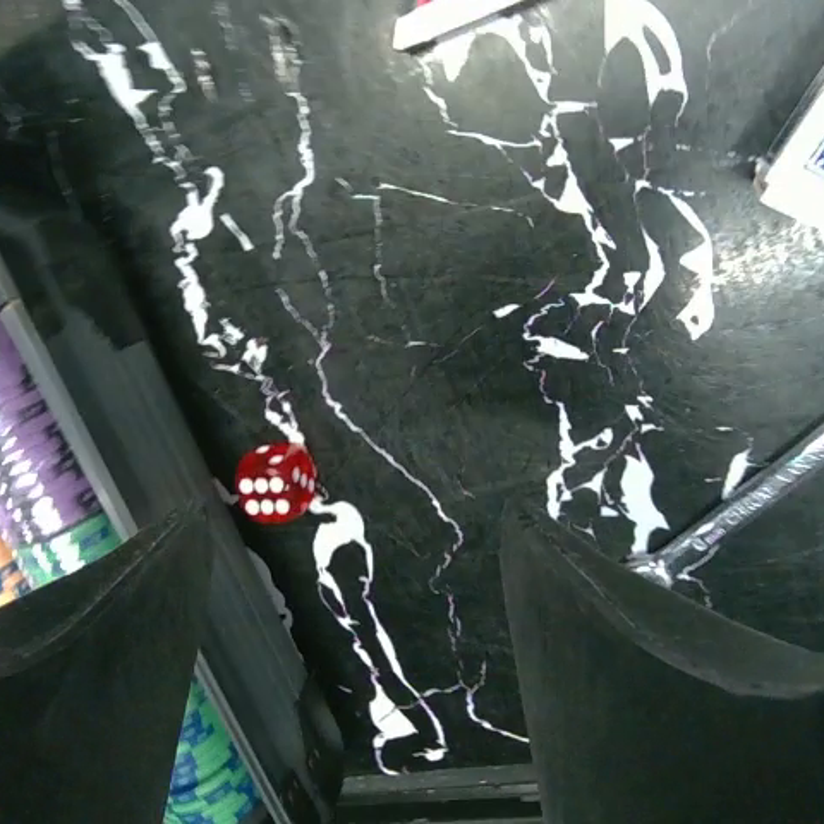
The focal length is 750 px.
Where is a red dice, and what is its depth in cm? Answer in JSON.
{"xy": [278, 471], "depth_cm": 21.0}
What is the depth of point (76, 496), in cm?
20.0
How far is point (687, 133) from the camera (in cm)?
16.0
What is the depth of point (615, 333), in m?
0.182
